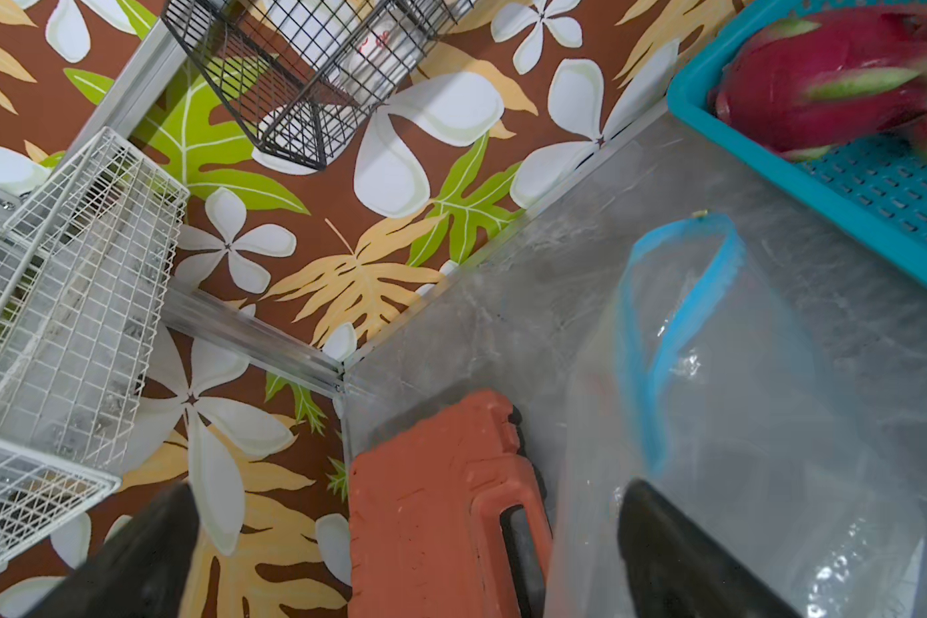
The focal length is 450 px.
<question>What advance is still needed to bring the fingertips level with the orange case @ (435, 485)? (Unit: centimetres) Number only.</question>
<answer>20.5</answer>
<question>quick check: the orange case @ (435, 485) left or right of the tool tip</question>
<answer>right</answer>
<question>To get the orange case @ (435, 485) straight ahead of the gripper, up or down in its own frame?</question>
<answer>down</answer>
